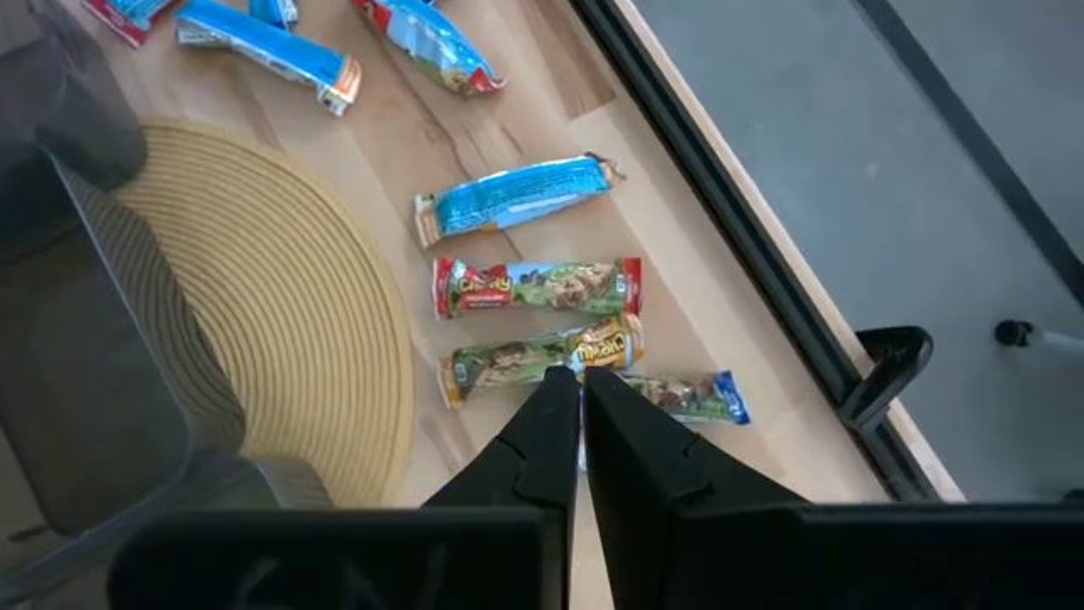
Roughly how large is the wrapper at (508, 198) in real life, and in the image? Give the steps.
Actual size ~ 13.4 cm
Edges: (417, 224), (616, 168)
Apparent size = sqrt((616 - 417)**2 + (224 - 168)**2) = 207 px
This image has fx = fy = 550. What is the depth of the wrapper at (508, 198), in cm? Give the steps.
Distance from the camera = focal length * actual size / apparent size = 550 * 13.4 / 207 = 35.6 cm
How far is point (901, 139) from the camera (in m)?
1.347
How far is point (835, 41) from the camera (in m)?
1.384
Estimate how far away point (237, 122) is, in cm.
36.9
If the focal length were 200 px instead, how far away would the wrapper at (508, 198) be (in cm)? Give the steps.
Distance from the camera = focal length * actual size / apparent size = 200 * 13.4 / 207 = 12.9 cm
